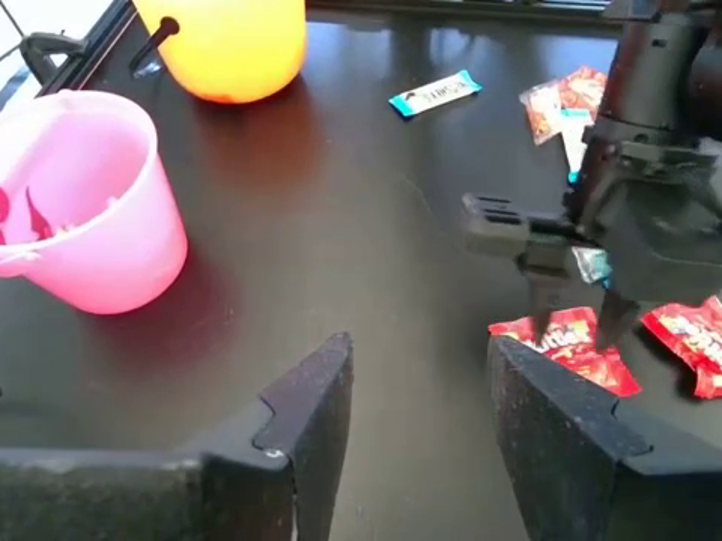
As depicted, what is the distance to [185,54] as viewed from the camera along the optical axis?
1.494 feet

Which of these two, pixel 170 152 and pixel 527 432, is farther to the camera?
pixel 170 152

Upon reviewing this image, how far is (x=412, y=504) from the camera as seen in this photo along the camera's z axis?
31.0 cm

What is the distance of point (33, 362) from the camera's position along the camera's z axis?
1.219 feet

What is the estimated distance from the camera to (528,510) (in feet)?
0.273

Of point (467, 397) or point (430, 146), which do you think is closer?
point (467, 397)

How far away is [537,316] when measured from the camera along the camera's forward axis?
1.061 feet

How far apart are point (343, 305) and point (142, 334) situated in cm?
16.1

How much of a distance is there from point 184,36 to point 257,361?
298 millimetres

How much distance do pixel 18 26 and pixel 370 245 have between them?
2.554 meters

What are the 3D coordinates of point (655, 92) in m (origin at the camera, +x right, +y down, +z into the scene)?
(0.142, -0.086, 0.235)

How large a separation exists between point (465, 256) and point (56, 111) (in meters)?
0.341

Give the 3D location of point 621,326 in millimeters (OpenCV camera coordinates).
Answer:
(172, 37, 319)

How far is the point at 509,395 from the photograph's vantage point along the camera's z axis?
0.298 feet

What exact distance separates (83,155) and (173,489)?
43.2 centimetres

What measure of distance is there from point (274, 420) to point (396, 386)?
29.6 centimetres

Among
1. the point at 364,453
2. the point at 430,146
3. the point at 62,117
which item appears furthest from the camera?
the point at 430,146

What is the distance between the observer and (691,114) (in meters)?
0.223

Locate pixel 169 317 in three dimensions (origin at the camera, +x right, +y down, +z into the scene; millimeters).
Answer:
(-154, 38, 389)

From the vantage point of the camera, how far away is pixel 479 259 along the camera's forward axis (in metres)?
0.410

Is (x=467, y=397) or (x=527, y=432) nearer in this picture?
(x=527, y=432)

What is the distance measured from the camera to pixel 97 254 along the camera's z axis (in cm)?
31.9

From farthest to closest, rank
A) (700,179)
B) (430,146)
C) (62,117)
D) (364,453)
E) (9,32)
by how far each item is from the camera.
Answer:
(9,32)
(430,146)
(62,117)
(364,453)
(700,179)
